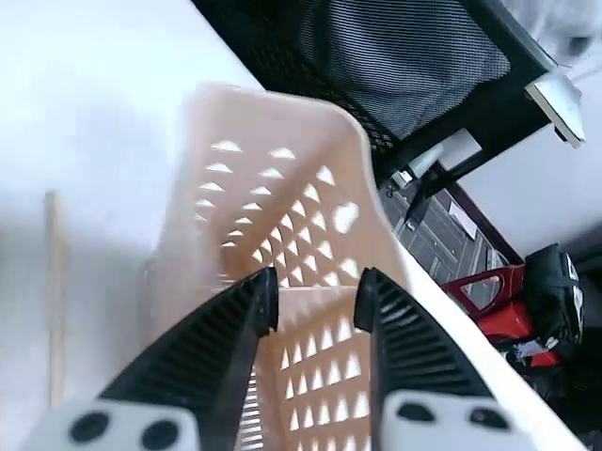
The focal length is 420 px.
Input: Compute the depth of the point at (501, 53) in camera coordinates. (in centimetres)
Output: 49.7 cm.
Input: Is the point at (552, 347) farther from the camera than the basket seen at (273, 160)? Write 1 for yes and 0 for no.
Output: 1
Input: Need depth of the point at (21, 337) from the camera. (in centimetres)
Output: 22.2 cm.
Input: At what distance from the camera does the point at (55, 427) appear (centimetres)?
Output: 7.1 cm.
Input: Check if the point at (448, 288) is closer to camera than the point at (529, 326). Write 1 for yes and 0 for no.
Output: 0
